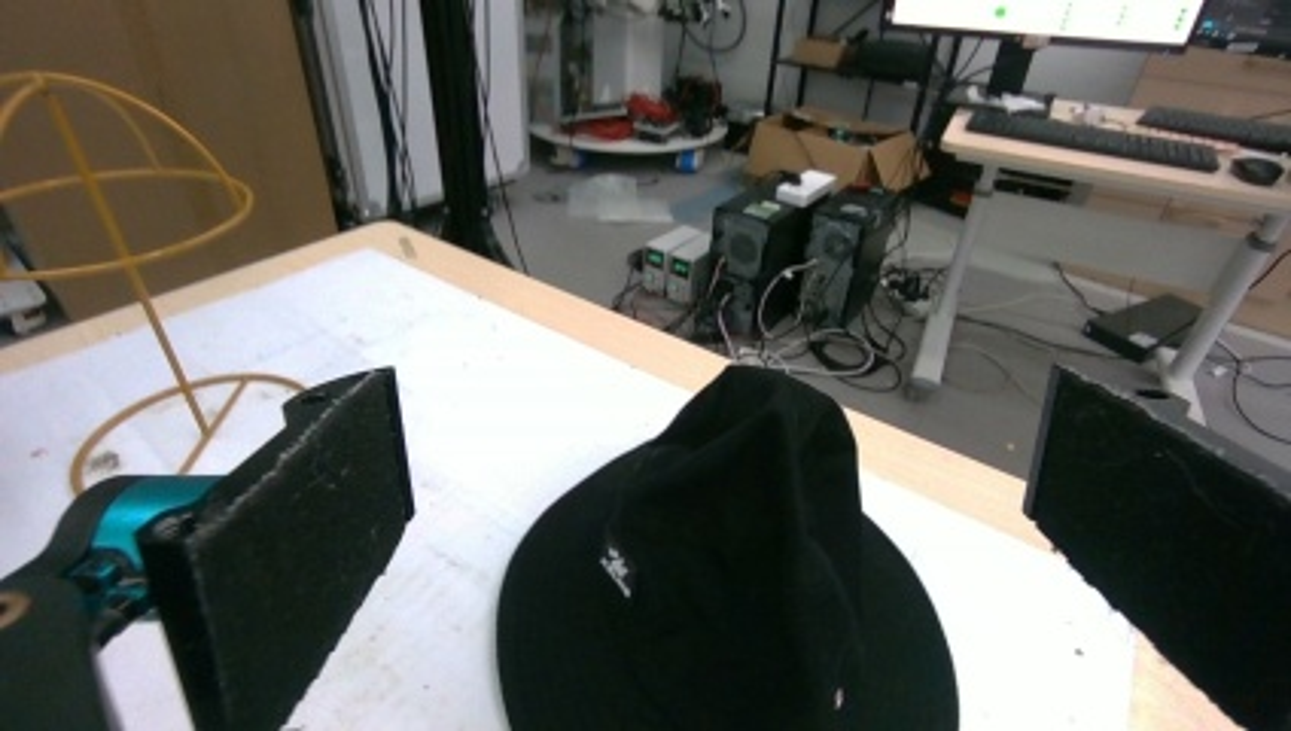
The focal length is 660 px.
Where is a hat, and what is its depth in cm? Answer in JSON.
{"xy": [732, 595], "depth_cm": 29.1}
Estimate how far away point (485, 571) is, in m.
0.41
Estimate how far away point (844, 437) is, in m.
0.35
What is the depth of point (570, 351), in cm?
61.3
